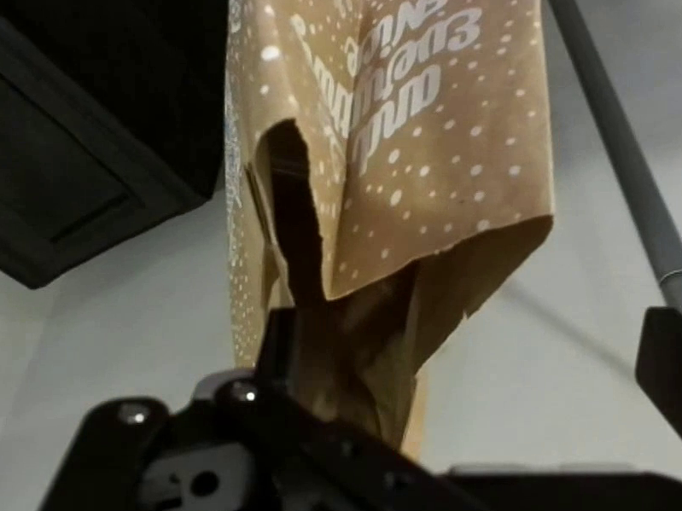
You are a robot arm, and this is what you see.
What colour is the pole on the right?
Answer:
The pole is grey.
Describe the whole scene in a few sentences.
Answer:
A brown paper bag with white dots and white lettering is in front of the camera, with its torn-looking open end towards the bottom of the view. Black gripper parts are in the foreground, and behind the bag are a pale surface, a dark boxy object on the left and a grey pole on the right.
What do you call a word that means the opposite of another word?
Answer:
An antonym
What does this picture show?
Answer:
It shows a patterned paper bag seen close up from a camera beside a black gripper, against a pale background.
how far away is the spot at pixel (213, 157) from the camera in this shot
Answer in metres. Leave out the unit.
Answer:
1.178
